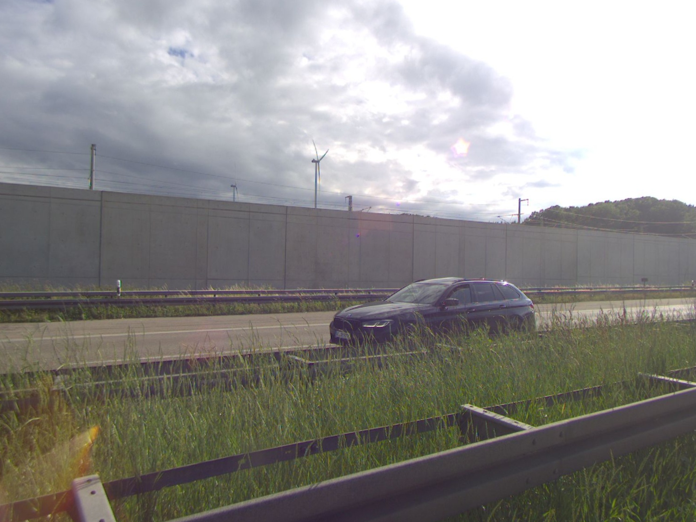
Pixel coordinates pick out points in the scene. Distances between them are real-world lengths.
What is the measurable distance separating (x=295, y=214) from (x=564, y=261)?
27.8m

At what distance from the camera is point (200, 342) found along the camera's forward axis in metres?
9.43

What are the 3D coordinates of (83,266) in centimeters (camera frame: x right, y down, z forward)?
(-1257, 25, 2086)

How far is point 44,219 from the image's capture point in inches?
786

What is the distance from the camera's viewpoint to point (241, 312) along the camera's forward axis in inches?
701

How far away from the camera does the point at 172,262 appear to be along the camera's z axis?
23220 mm

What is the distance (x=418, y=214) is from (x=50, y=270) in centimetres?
2294

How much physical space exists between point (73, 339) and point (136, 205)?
14.1 meters

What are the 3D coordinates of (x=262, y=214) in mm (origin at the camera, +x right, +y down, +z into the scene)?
(-4950, -2550, 26123)

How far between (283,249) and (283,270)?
1.17 meters

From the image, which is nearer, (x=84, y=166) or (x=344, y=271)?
(x=344, y=271)

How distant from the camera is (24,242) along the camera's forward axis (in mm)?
19511

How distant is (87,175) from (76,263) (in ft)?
86.0

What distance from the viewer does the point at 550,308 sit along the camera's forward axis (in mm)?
5881

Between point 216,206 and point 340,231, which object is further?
point 340,231

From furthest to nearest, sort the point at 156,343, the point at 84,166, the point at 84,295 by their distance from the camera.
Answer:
the point at 84,166 → the point at 84,295 → the point at 156,343

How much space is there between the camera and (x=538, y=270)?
41.1 m

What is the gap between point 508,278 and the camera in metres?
38.7

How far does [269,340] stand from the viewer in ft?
32.9

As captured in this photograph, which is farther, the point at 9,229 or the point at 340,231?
the point at 340,231

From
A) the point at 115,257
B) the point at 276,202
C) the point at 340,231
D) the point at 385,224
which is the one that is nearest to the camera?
the point at 115,257

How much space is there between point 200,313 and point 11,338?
7.78 meters

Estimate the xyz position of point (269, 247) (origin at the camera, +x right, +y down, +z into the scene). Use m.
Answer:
(-4.59, -0.75, 26.42)
